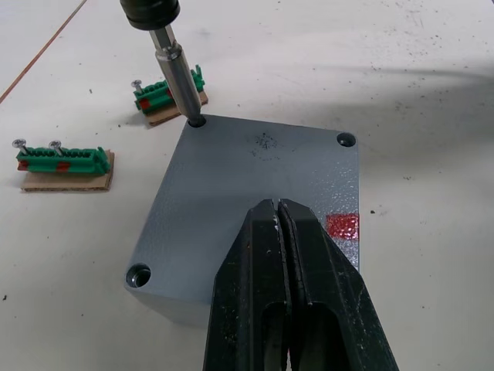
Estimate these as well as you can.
The width of the green terminal block located at x=40, y=160 is 0.5 in.
The Euclidean distance from the green terminal block located at x=40, y=160 to the small metal screw located at x=19, y=143 measures 0.5 in.
The maximum extent of the green terminal block located at x=40, y=160 is roughly 2.0 in.
The distance between the lens and the small metal screw located at x=19, y=143 is 6.6 in.
